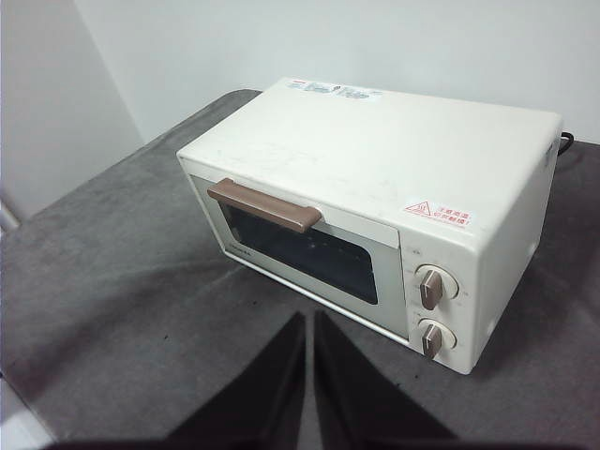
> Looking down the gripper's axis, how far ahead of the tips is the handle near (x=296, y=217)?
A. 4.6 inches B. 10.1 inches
B. 10.1 inches
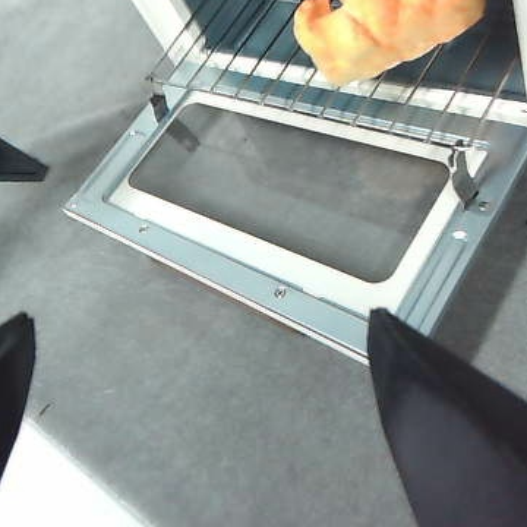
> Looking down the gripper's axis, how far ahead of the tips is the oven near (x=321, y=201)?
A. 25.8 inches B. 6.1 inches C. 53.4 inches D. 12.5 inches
D. 12.5 inches
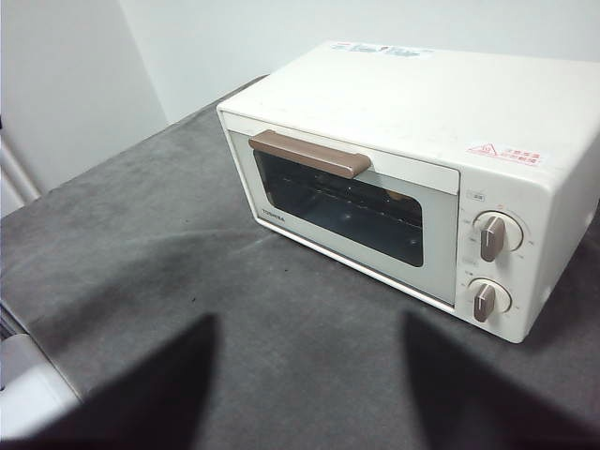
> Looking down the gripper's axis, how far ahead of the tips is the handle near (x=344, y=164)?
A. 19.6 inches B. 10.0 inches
B. 10.0 inches
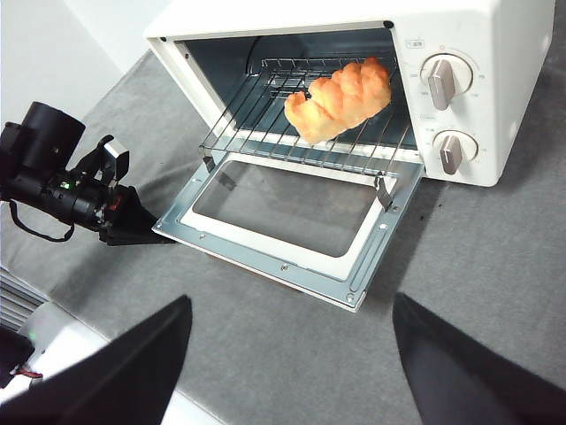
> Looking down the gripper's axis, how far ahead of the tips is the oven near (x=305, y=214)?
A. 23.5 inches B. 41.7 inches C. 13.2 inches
C. 13.2 inches
